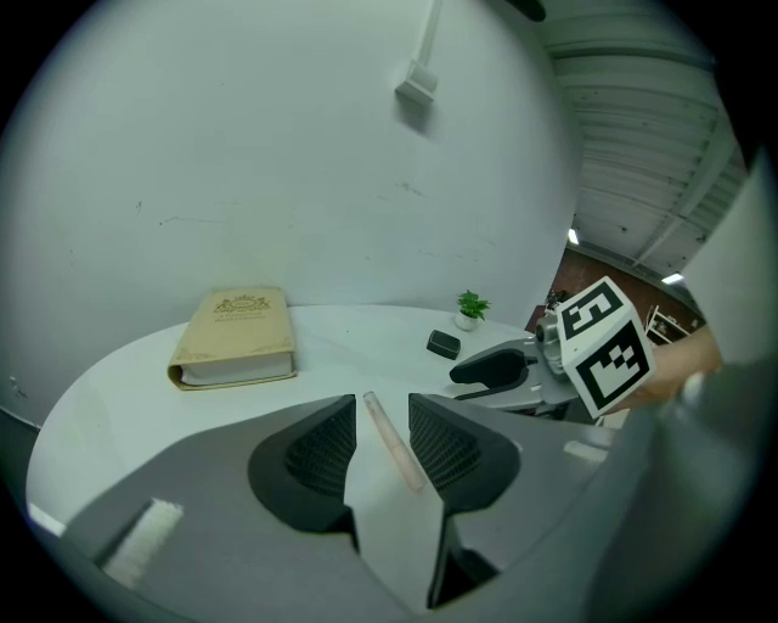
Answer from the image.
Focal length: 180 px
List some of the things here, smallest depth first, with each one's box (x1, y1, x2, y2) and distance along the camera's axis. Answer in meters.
clear plastic tube: [363, 392, 425, 493]; 0.148 m
beige hardcover book: [168, 288, 295, 389]; 0.205 m
small black case: [427, 330, 461, 360]; 0.358 m
green potted plant: [455, 290, 490, 331]; 0.450 m

